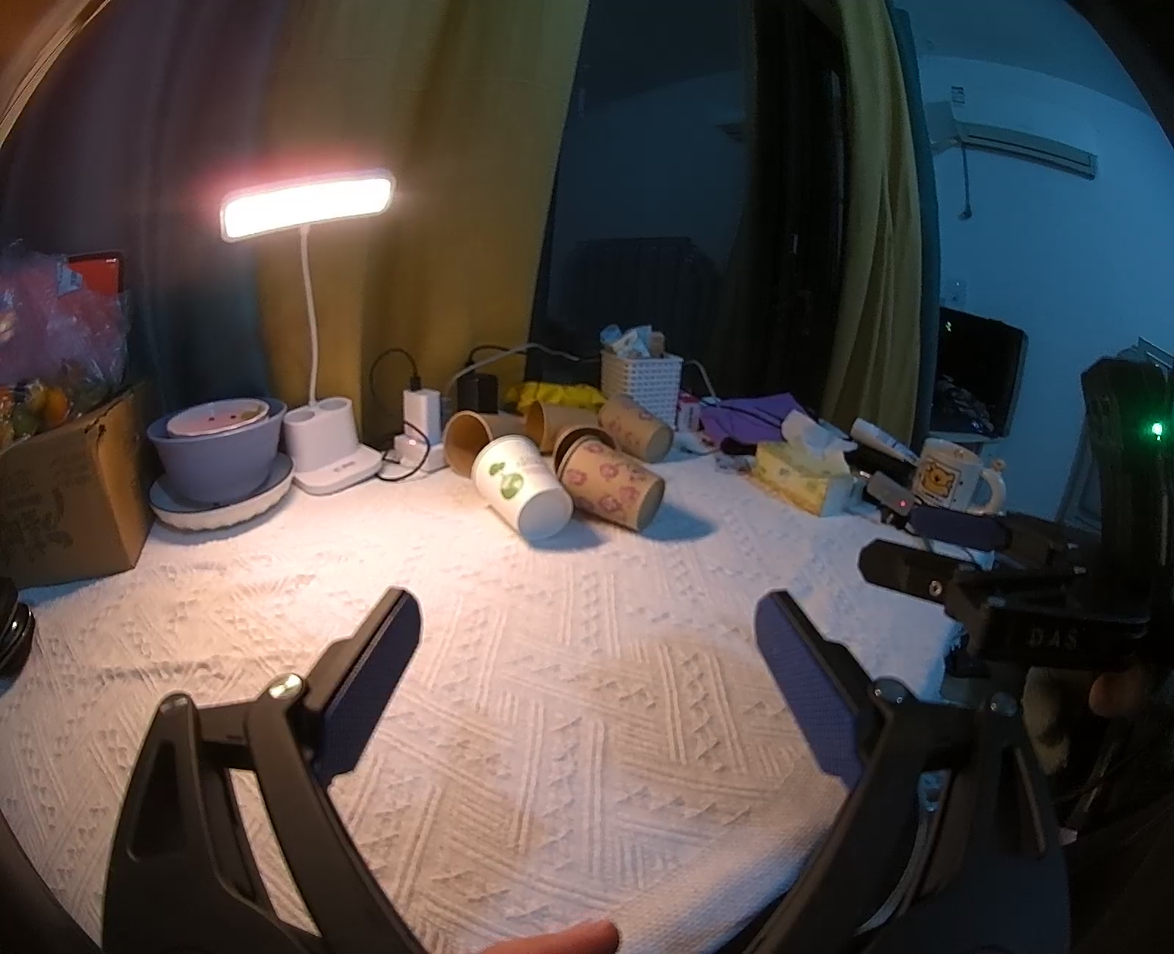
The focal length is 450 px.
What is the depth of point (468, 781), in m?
0.17
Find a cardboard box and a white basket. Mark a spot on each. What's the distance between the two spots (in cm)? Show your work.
Cardboard box: pixel (789, 472), depth ≈ 47.9 cm
White basket: pixel (650, 382), depth ≈ 65.0 cm
Gap in the image plane ≈ 19.2 cm
Depth gap = 65.0 - 47.9 = 17.1 cm
Distance = √(gap in the image plane² + depth gap²) = √(19.2² + 17.1²) = 25.7 cm
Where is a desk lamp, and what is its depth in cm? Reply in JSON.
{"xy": [332, 461], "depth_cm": 45.9}
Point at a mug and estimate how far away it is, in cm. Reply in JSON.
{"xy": [947, 478], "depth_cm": 44.3}
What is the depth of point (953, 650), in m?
0.25
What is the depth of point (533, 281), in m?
0.57
